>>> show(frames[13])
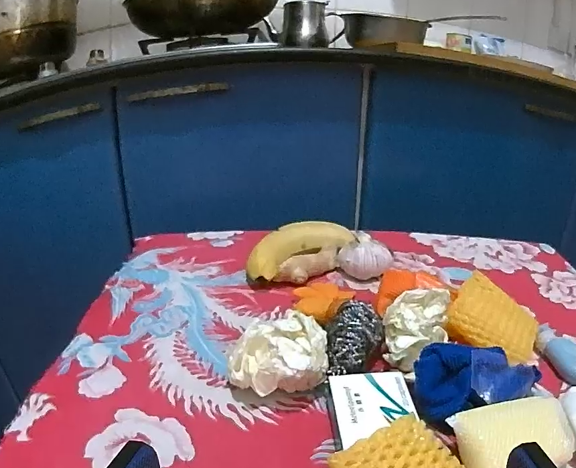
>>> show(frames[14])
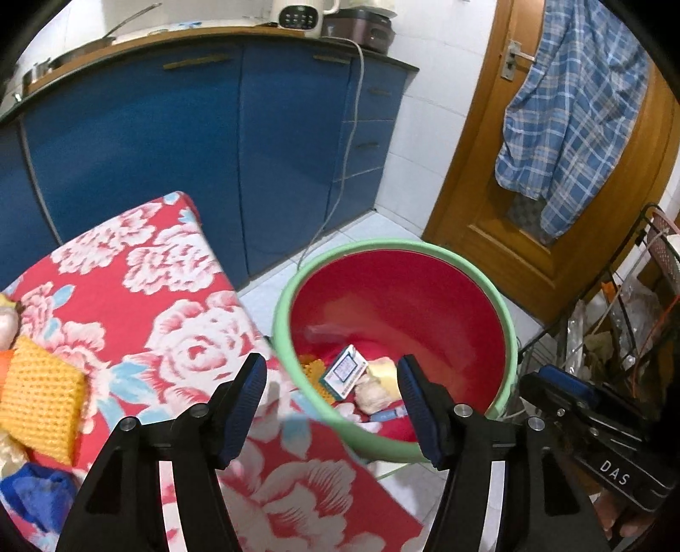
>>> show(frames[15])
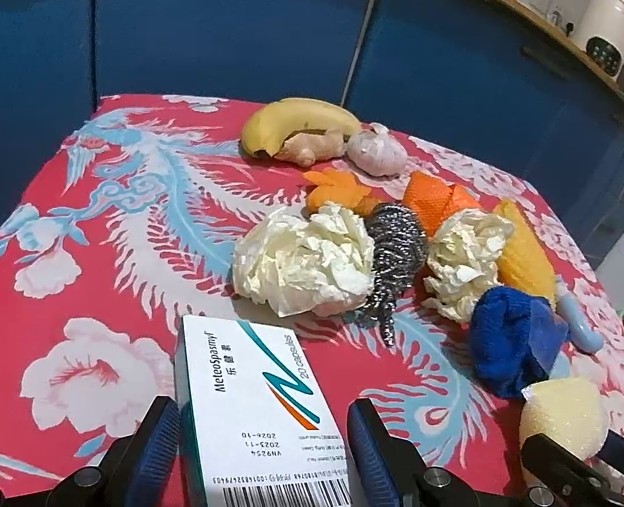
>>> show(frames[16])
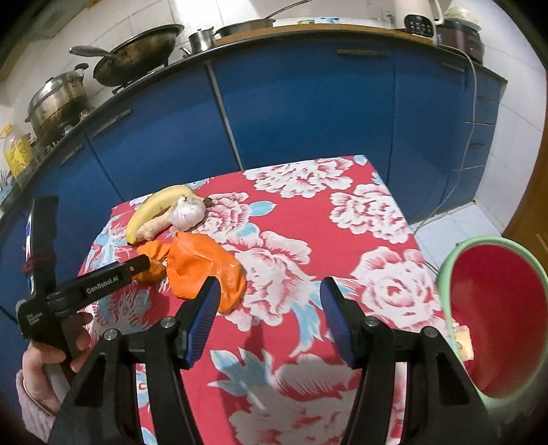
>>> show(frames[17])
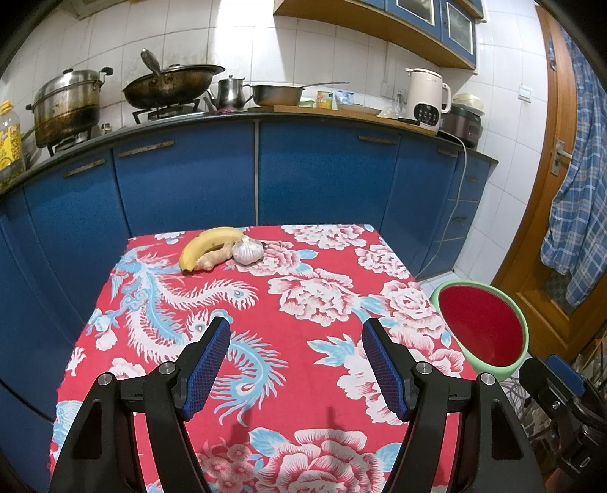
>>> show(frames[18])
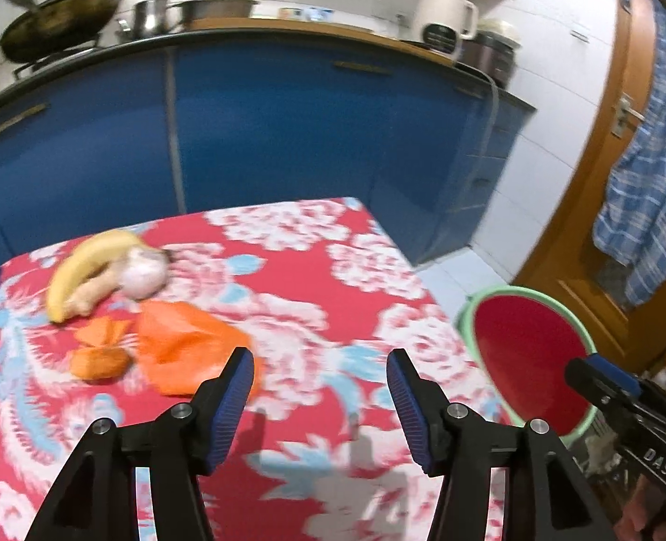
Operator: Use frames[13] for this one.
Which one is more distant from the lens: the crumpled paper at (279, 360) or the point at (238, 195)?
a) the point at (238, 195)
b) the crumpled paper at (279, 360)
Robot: a
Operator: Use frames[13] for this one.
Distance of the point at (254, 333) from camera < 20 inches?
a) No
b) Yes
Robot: b
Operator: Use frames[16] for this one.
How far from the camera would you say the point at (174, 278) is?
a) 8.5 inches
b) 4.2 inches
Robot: a
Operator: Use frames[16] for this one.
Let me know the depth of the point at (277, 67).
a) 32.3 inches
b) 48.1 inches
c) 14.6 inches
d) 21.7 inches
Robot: c
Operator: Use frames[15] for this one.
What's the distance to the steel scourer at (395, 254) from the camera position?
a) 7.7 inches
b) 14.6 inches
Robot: a
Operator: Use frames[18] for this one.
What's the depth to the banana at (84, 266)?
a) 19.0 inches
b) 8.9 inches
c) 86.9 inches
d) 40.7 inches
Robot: b
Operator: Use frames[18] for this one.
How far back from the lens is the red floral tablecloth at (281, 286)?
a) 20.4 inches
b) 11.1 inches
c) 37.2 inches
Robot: b
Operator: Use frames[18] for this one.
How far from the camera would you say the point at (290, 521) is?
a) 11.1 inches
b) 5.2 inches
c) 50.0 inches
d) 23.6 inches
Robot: b
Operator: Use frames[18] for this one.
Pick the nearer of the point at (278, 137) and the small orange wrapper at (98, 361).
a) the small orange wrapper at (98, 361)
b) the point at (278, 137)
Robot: a
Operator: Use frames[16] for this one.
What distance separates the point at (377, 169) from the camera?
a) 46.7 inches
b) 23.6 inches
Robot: b
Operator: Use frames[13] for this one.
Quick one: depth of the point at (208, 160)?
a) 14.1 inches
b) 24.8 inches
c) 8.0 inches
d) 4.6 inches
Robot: b
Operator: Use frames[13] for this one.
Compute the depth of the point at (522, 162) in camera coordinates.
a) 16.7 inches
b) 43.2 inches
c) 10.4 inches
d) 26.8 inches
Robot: d
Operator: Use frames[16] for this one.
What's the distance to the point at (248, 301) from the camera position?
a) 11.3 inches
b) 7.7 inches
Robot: b
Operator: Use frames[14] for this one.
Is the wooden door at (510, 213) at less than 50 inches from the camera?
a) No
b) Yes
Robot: b
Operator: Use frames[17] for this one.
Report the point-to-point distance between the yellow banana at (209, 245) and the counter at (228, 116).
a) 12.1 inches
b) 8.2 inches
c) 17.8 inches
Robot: a
